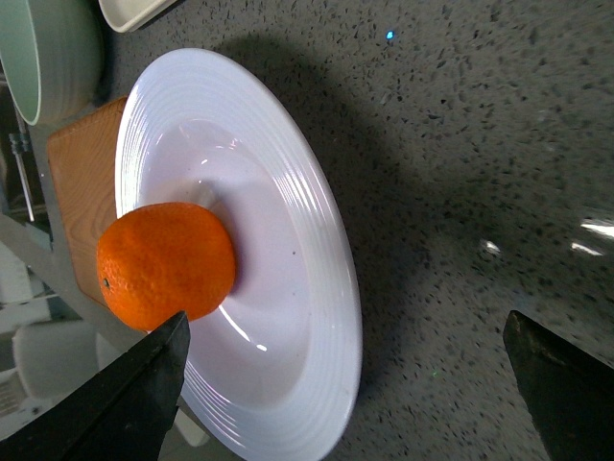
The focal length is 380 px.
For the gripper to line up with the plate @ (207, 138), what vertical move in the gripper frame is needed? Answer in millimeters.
up: 14 millimetres
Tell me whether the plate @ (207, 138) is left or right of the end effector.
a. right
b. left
b. left
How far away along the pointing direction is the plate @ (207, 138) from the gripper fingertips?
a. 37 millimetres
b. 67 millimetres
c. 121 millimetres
c. 121 millimetres
